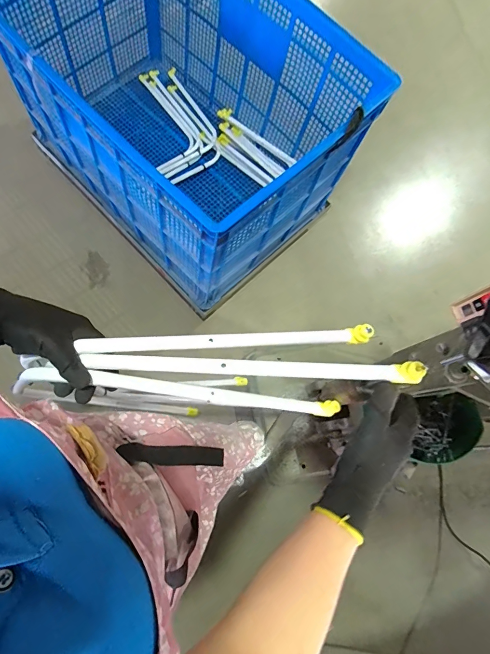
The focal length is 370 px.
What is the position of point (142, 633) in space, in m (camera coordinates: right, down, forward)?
(-0.057, 0.168, 0.187)

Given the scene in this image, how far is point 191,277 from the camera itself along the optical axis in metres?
1.255

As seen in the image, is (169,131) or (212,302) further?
(169,131)

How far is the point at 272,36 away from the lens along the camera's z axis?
128.1 cm

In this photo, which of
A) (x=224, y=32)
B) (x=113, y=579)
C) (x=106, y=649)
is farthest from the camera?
(x=224, y=32)

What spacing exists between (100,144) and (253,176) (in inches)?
30.37

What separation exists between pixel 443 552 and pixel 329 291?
1069 mm

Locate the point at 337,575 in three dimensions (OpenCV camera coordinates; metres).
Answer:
(0.079, 0.223, 0.335)

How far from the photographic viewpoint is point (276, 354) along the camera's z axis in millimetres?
1406

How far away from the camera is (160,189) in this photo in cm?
90.1

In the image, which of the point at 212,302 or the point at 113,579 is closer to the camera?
the point at 113,579

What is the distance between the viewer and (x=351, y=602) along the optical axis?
146.8 centimetres

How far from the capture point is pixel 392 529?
1.506m

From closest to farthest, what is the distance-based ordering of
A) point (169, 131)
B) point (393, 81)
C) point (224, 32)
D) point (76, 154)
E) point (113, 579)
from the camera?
point (113, 579)
point (393, 81)
point (76, 154)
point (224, 32)
point (169, 131)

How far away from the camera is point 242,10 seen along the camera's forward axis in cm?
130.7

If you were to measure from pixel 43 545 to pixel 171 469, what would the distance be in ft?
1.331

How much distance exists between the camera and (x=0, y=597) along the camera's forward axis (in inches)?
6.14

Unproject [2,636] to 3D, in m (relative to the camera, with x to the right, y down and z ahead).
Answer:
(-0.110, 0.140, 0.145)

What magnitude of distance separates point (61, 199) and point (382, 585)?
2056 millimetres

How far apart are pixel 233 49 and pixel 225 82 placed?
12.4 centimetres

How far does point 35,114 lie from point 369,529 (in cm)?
209.1

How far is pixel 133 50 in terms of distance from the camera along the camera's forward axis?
1.601 metres

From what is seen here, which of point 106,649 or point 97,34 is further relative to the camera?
point 97,34
